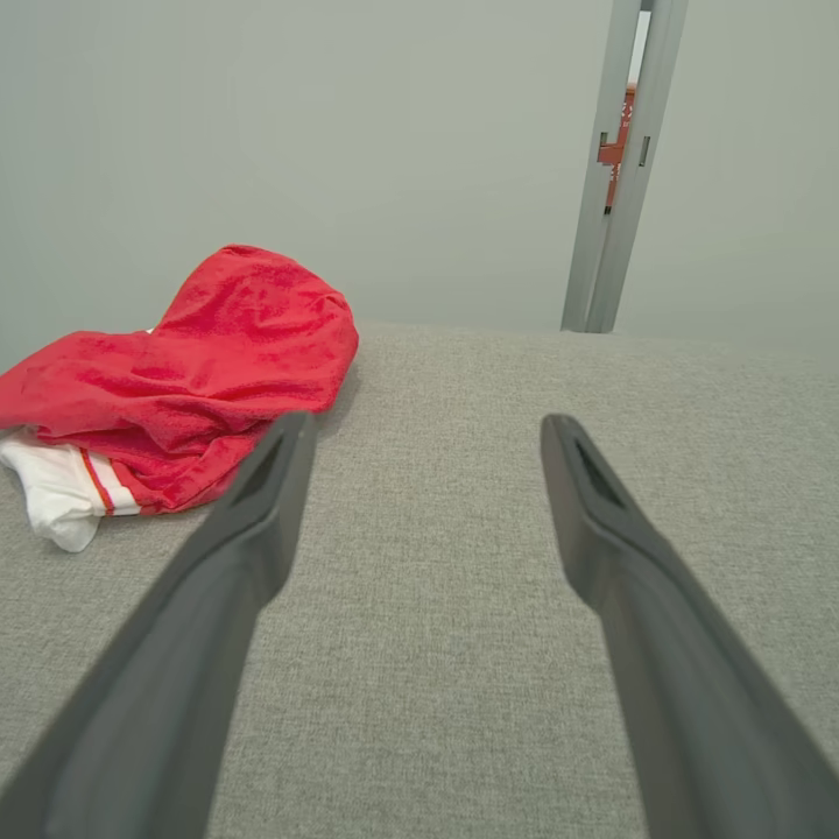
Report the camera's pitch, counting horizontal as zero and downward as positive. 37°.
